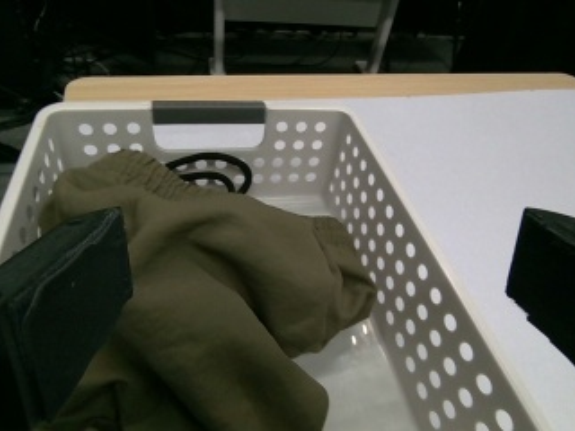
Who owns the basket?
The photo can't show who owns the basket.

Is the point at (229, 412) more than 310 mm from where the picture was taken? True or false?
False

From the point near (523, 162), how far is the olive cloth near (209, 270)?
401 mm

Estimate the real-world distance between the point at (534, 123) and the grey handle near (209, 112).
430 mm

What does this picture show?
A crumpled olive-green garment with a black cord lies in a white plastic basket with round holes, set on a table with a white surface, with dark gripper fingers at the sides.

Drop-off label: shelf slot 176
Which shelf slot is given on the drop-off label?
The label gives shelf slot 176.

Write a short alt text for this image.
Olive-green clothing in a white perforated basket on a table, seen between two dark gripper fingers.

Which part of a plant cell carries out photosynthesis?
The chloroplast

